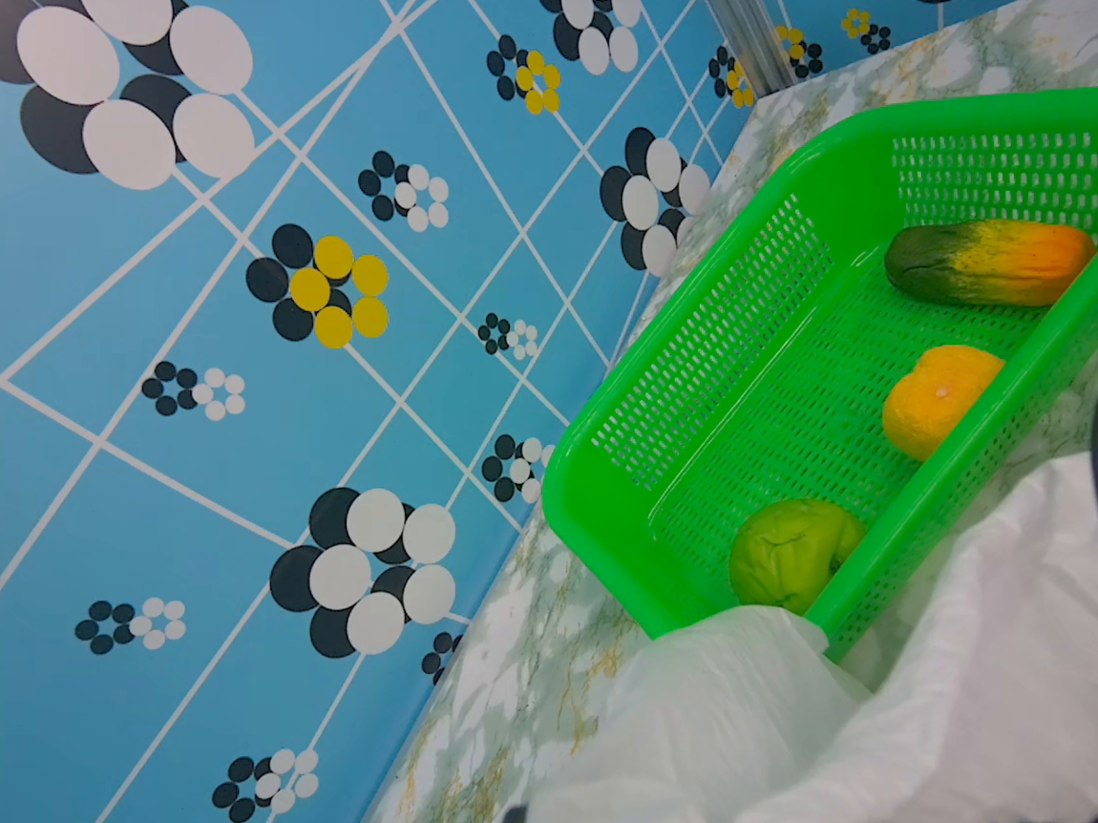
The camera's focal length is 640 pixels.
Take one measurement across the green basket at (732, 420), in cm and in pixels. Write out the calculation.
True size ≈ 37.3 cm
Edge pixels: (638, 620), (1079, 89)
Size in pixels = sqrt((1079 - 638)^2 + (620 - 89)^2) = 690 px
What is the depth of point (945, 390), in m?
0.353
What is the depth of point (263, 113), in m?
0.498
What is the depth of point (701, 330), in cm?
51.4
